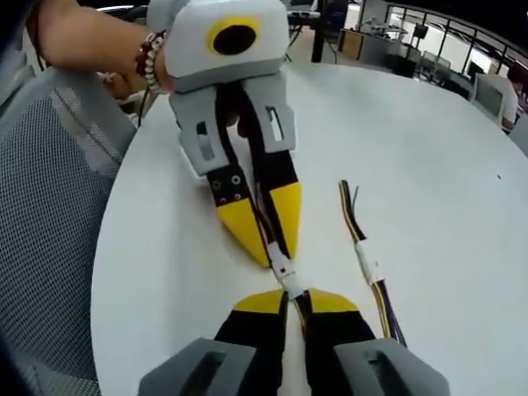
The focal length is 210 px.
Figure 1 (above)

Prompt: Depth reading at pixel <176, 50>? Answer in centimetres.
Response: 8.9

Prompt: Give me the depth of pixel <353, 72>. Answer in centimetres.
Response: 47.0

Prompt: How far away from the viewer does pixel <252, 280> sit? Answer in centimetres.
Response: 13.2

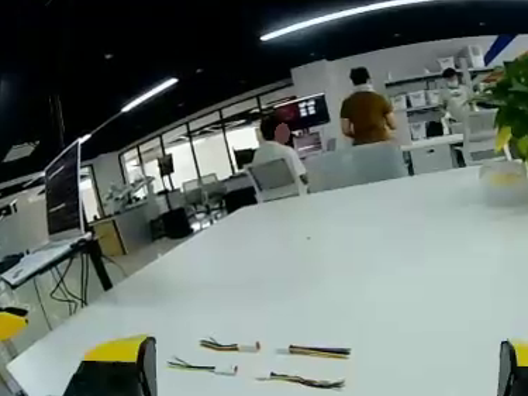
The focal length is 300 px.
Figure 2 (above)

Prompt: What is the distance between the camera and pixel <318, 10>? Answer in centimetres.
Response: 347.0

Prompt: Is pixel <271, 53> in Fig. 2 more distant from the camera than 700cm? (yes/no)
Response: no

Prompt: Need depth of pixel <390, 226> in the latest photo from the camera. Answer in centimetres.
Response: 59.8

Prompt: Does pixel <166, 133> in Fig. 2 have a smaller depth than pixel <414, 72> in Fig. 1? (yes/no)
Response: no

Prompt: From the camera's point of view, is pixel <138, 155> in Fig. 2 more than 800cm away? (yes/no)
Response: no

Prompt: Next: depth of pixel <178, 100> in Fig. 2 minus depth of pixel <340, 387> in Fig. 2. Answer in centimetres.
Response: 544.9

